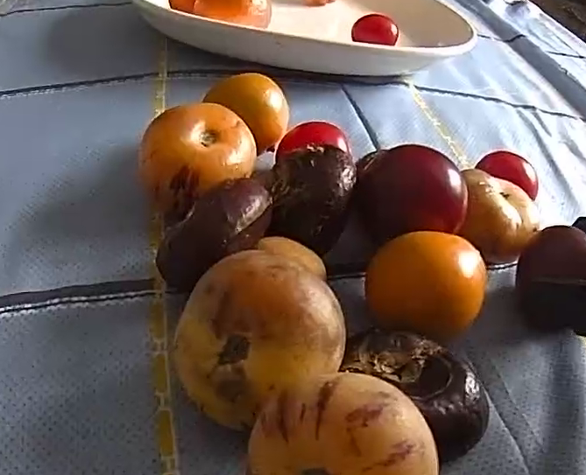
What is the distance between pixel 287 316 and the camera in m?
0.128

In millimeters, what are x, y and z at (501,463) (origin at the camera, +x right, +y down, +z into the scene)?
(60, 64, 138)

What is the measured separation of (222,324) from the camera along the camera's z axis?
12.9cm

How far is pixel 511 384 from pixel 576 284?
4.1cm

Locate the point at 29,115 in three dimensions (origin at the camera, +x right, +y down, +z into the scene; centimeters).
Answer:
(-13.9, -7.2, 25.7)

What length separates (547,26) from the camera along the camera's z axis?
60.8 centimetres

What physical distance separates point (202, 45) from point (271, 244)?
7.42 inches

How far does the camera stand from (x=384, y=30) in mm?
342

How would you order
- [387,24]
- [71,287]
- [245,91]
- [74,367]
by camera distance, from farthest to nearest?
1. [387,24]
2. [245,91]
3. [71,287]
4. [74,367]

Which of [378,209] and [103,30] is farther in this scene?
[103,30]

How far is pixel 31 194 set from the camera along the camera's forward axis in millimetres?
209

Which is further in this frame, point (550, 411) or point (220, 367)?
point (550, 411)

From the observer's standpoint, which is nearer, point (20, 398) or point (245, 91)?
point (20, 398)

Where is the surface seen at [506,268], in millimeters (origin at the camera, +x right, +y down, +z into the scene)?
(88, 11, 213)

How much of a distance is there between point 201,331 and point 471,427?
76 millimetres

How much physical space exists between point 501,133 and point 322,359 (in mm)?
252

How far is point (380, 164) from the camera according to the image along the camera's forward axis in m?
0.183

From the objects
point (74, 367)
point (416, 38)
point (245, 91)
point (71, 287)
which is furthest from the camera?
point (416, 38)

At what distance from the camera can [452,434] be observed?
13.0 centimetres

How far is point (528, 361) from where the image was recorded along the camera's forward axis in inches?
6.82

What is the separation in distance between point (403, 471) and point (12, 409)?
0.366ft

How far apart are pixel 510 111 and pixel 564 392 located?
0.251 meters

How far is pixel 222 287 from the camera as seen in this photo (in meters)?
0.132
